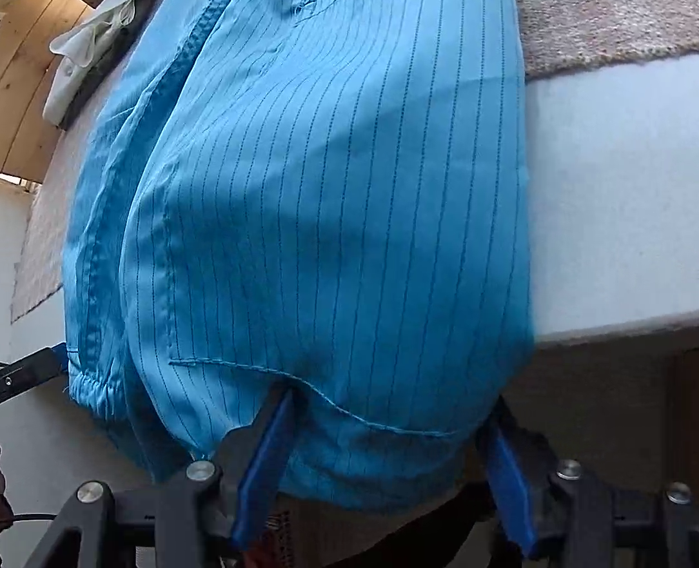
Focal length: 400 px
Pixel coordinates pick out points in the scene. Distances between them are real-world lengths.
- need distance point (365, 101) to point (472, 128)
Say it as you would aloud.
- two centimetres
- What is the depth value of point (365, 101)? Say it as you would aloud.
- eight centimetres
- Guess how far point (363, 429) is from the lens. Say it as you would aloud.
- nine centimetres
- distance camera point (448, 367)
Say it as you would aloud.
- eight centimetres
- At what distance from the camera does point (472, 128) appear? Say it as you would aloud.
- eight centimetres
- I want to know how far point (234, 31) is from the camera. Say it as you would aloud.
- fourteen centimetres
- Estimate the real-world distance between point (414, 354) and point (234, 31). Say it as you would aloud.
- fifteen centimetres
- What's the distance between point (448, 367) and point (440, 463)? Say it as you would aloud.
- three centimetres
